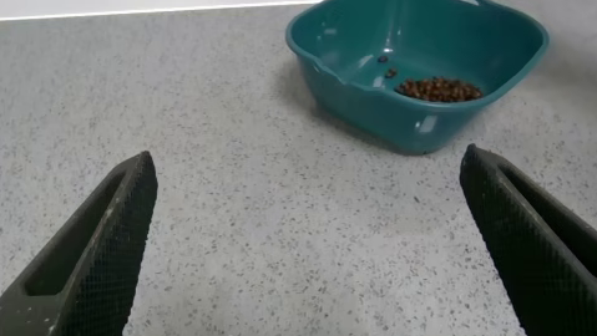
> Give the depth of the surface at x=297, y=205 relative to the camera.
about 13 inches
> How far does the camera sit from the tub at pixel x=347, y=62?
about 18 inches
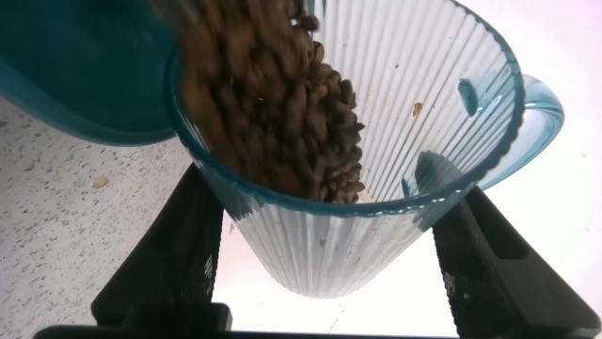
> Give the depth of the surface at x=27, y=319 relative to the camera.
about 8 inches
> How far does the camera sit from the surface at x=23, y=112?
about 6 inches
